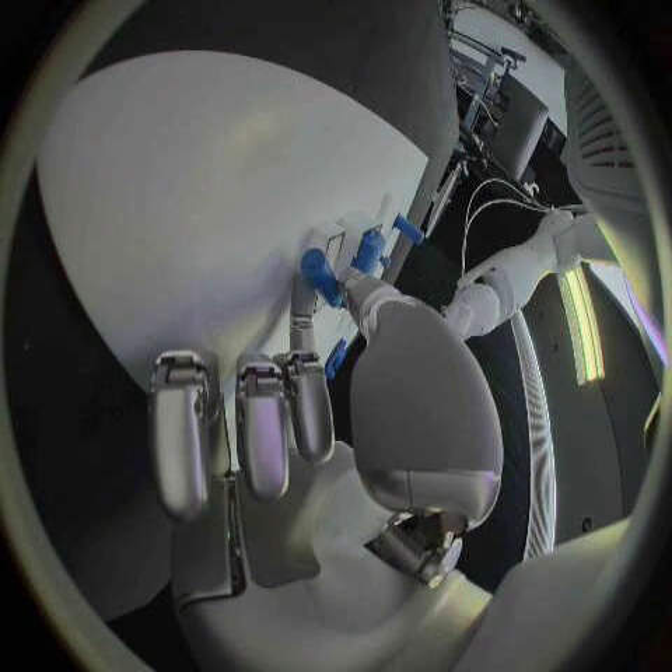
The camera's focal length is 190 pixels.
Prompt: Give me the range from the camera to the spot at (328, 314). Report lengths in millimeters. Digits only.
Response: 229

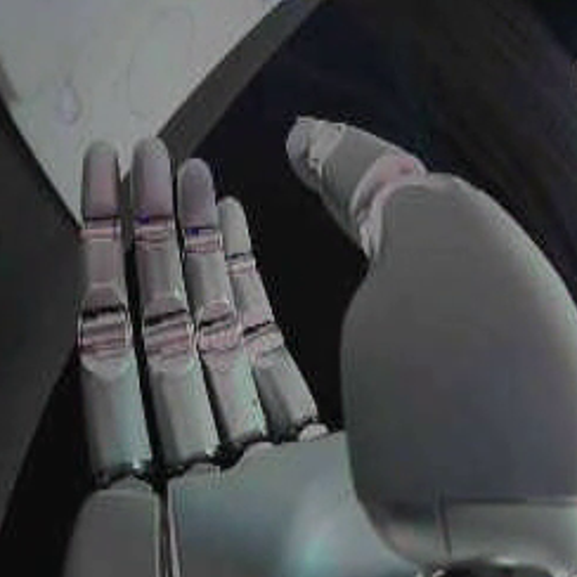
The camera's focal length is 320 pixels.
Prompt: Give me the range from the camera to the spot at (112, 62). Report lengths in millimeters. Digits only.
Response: 138

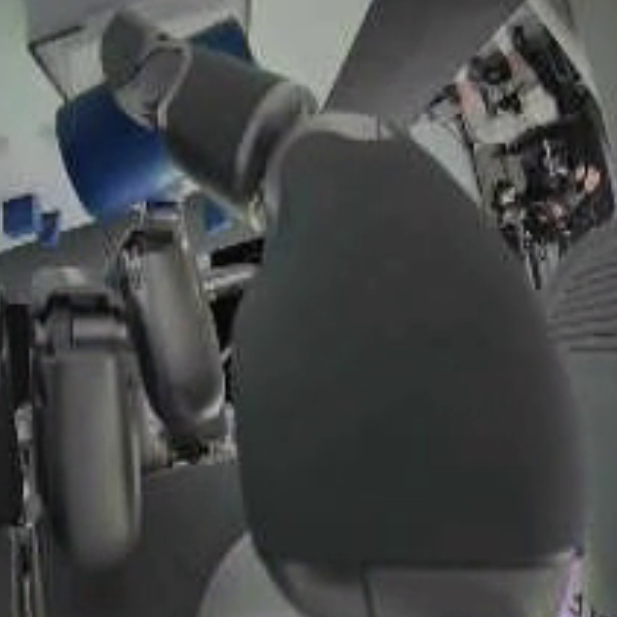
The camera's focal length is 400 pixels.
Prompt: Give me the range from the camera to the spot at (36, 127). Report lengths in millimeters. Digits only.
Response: 145

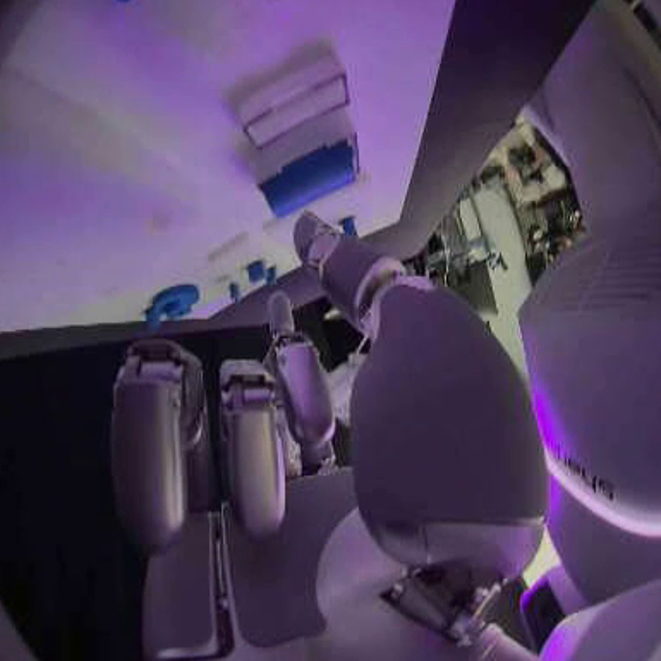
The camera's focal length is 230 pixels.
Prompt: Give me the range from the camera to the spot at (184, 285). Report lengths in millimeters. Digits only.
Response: 251

